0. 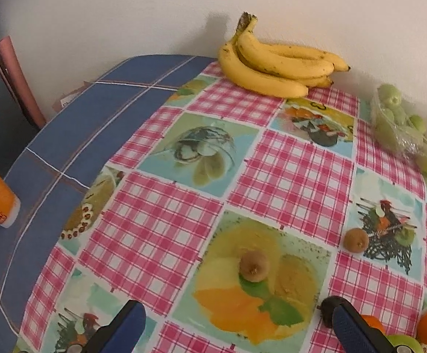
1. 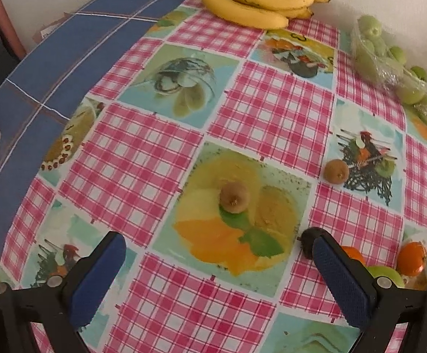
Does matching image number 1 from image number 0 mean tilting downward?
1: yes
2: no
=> 1
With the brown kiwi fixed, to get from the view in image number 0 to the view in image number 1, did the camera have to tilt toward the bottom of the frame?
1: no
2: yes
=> 2
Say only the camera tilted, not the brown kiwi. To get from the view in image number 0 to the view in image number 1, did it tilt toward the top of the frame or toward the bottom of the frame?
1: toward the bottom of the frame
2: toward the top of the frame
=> 1
